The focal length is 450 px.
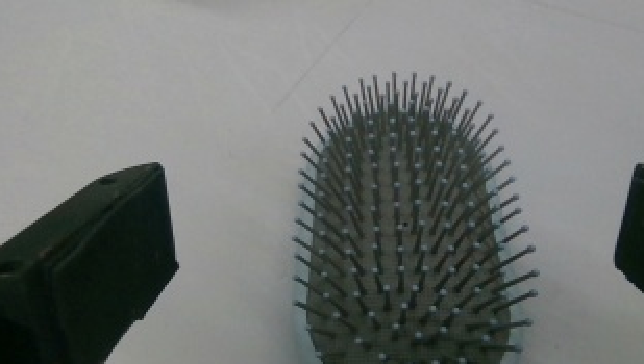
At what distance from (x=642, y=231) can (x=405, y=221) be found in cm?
7.3

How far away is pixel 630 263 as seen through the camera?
0.09 m

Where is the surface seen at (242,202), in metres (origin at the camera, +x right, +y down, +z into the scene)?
(-0.031, 0.008, 0.186)

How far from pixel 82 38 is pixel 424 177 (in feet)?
0.69

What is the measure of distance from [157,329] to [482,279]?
0.360 ft

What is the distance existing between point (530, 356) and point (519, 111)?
0.11 m

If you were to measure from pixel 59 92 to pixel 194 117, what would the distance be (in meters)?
0.07

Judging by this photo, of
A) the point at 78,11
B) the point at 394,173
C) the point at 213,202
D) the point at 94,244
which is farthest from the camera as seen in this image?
the point at 78,11

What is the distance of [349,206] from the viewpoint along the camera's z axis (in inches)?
5.94

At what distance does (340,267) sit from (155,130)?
12.0cm

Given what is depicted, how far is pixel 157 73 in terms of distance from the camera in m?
0.23

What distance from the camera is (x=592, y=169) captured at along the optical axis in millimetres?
177

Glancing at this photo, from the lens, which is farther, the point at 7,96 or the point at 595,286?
the point at 7,96

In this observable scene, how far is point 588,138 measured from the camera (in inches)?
7.30

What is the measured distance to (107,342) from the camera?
72mm

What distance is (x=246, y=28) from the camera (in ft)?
0.81

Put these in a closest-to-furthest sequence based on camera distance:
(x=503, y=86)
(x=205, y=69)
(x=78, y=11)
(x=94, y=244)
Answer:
(x=94, y=244)
(x=503, y=86)
(x=205, y=69)
(x=78, y=11)

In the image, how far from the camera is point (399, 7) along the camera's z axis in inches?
9.73

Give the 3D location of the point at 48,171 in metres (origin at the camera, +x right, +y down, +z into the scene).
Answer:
(-0.117, -0.005, 0.204)

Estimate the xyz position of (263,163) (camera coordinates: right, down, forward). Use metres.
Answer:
(-0.024, -0.008, 0.195)

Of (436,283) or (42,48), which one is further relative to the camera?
(42,48)

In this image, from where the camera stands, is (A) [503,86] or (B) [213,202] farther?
(A) [503,86]

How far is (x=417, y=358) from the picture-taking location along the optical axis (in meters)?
0.12
